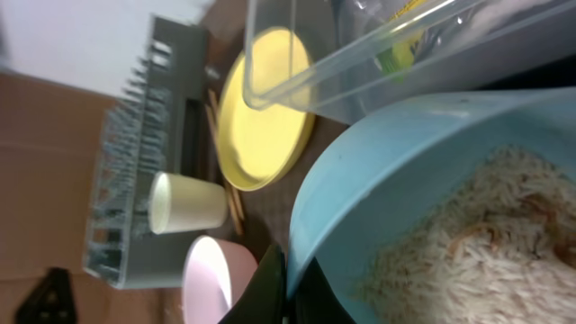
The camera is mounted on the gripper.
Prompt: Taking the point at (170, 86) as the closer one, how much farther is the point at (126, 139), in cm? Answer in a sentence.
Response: The point at (126, 139) sits 31.3 centimetres further back.

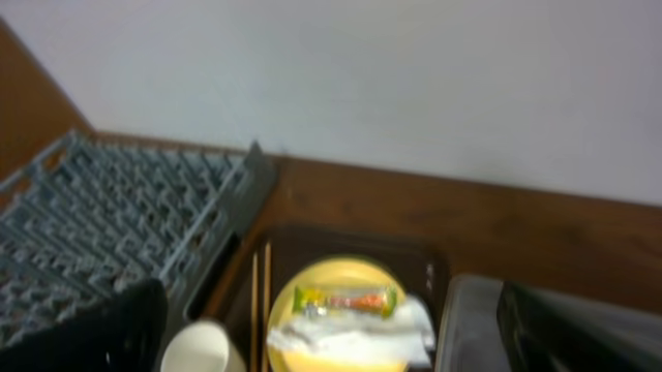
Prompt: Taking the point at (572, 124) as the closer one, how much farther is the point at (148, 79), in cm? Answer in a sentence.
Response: The point at (148, 79) sits 26.8 centimetres further back.

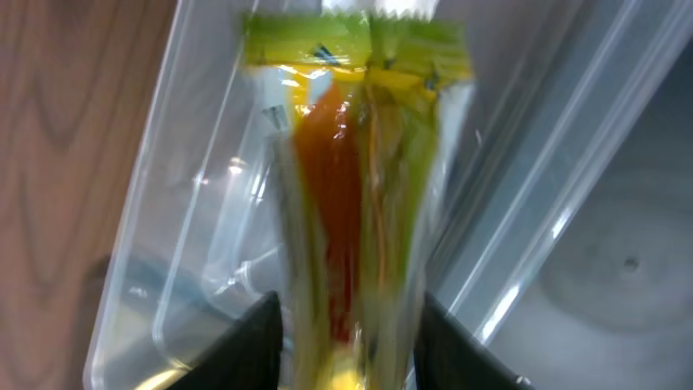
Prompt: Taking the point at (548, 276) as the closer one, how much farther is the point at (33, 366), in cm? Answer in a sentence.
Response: The point at (33, 366) sits 11.9 centimetres further back.

